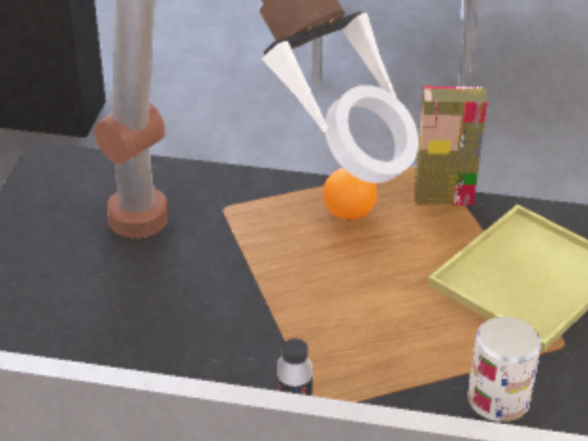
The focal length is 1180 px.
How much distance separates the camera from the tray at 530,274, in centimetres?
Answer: 161
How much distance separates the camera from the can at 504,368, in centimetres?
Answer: 136
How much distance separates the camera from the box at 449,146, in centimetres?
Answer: 166
